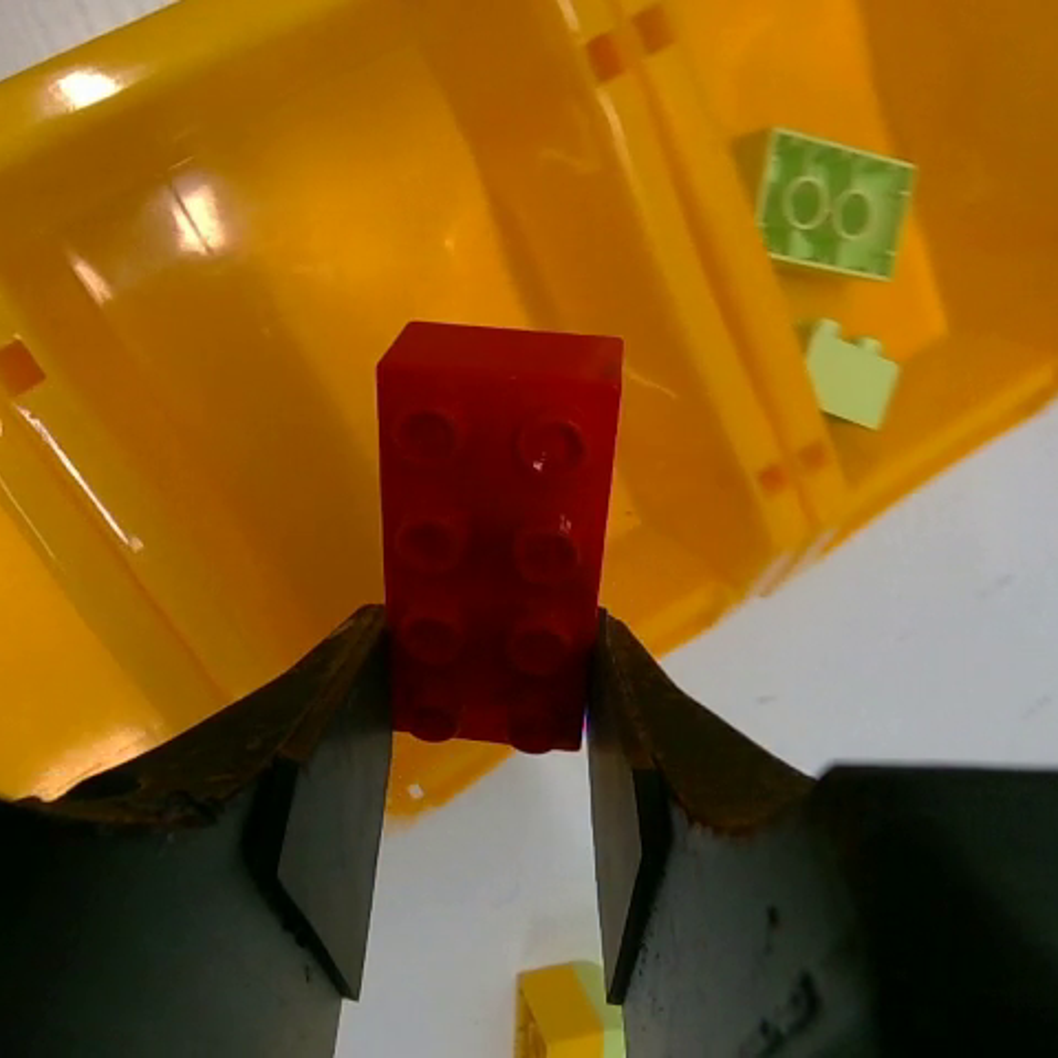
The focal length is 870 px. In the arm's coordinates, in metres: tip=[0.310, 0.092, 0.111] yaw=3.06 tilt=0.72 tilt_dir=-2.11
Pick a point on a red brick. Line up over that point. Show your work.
Red brick: pixel (497, 532)
Spot straight below the gripper: (489, 633)
Offset right in the image ≈ -0.006 m
Offset up in the image ≈ 0.024 m
Image right, in the arm's axes = (cos(yaw), sin(yaw)) = (cos(3.06), sin(3.06)) = (-0.997, 0.082)
Image up, in the arm's axes = (-sin(yaw), cos(yaw)) = (-0.082, -0.997)
Move = offset right × image right + offset up × image up = -0.006 × (-0.997, 0.082) + 0.024 × (-0.082, -0.997) = (0.004, -0.024) m
Target = tip + move = (0.310, 0.092) + (0.004, -0.024) = (0.314, 0.068) m
Distance to move = √(0.004² + (-0.024)²) = 0.024 m
Lined up already (within 0.02 m)? 0.024 ≥ 0.02, so no
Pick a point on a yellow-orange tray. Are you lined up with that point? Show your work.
Yellow-orange tray: pixel (153, 289)
Spot straight below the gripper: (489, 633)
Offset right in the image ≈ -0.051 m
Offset up in the image ≈ 0.059 m
Image right, in the arm's axes = (cos(yaw), sin(yaw)) = (cos(3.06), sin(3.06)) = (-0.997, 0.082)
Image up, in the arm's axes = (-sin(yaw), cos(yaw)) = (-0.082, -0.997)
Move = offset right × image right + offset up × image up = -0.051 × (-0.997, 0.082) + 0.059 × (-0.082, -0.997) = (0.046, -0.063) m
Target = tip + move = (0.310, 0.092) + (0.046, -0.063) = (0.356, 0.029) m
Distance to move = √(0.046² + (-0.063)²) = 0.078 m
Lined up (within 0.02 m)? 0.078 ≥ 0.02, so no
